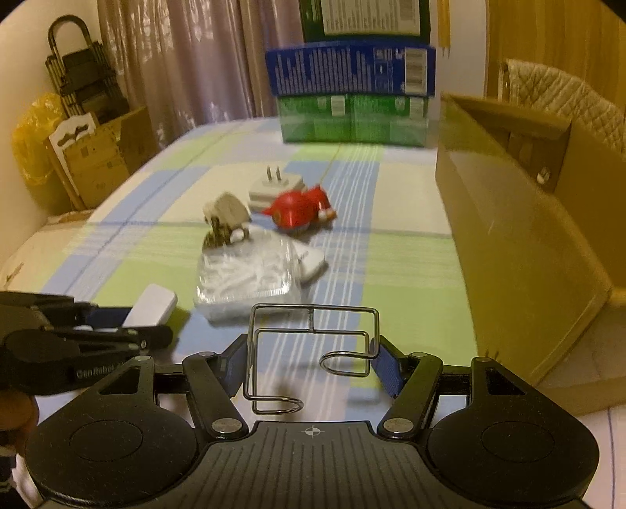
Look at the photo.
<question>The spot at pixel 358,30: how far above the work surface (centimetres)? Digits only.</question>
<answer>20.9</answer>
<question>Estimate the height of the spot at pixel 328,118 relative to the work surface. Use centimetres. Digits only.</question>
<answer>5.1</answer>
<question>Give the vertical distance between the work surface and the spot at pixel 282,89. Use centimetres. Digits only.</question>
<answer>11.0</answer>
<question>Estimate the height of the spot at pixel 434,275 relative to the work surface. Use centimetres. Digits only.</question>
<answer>0.0</answer>
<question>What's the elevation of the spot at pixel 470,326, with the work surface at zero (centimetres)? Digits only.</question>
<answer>0.0</answer>
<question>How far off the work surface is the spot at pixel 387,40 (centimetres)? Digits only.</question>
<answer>19.3</answer>
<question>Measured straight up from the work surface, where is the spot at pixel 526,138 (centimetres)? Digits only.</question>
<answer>8.8</answer>
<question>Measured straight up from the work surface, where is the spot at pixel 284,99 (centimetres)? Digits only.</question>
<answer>9.1</answer>
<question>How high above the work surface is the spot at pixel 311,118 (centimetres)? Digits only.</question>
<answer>5.1</answer>
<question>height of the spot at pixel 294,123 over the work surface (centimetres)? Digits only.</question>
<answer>4.2</answer>
